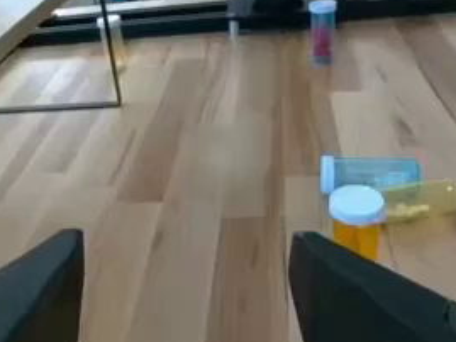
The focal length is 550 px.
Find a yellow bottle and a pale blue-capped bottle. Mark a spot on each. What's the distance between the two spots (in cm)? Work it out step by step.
Yellow bottle: at (428, 198), depth ~ 35.5 cm
Pale blue-capped bottle: at (378, 173), depth ~ 36.8 cm
Gap in the image plane ~ 3.1 cm
Depth gap = 36.8 - 35.5 = 1.3 cm
Straight-line distance = sqrt(gap in the image plane**2 + depth gap**2) = sqrt(3.1**2 + 1.3**2) = 3.4 cm
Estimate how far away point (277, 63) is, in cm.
59.4
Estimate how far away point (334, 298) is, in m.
0.087
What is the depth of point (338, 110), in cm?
48.0
